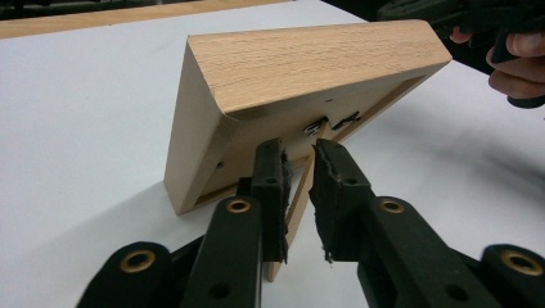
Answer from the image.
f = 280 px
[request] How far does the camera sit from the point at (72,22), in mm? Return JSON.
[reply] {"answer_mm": 363}
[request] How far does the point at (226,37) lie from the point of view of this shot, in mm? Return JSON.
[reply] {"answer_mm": 86}
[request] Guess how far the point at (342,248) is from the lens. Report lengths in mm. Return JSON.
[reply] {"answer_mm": 68}
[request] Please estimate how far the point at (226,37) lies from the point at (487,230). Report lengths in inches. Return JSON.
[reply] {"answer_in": 9.1}
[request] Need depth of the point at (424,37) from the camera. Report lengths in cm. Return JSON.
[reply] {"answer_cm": 12.9}
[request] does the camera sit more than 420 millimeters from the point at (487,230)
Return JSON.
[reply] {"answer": false}
